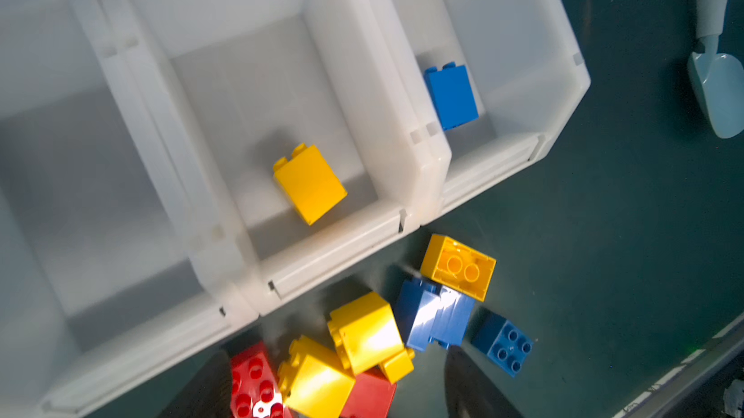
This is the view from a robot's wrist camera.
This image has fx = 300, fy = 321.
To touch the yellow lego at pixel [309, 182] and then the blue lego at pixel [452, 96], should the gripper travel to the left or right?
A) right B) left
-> A)
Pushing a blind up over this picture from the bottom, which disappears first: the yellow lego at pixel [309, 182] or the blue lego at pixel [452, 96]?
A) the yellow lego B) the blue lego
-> A)
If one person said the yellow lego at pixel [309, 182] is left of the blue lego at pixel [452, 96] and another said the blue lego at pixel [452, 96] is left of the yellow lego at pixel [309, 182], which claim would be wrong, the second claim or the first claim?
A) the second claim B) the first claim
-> A)
